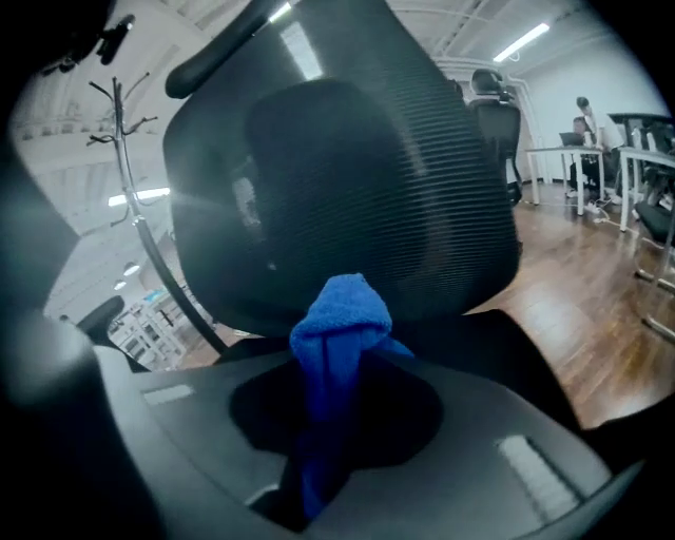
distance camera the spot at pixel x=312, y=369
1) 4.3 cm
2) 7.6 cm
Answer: 2)
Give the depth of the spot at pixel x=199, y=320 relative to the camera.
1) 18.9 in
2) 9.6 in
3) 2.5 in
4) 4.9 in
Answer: 1)
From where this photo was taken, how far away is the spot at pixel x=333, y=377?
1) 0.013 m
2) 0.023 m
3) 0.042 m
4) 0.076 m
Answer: 4)
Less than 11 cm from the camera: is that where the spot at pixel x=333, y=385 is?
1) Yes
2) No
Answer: 1)
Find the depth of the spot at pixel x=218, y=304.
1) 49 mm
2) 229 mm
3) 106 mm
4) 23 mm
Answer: 2)
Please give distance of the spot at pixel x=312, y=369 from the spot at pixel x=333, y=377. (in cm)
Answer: 1.2 cm
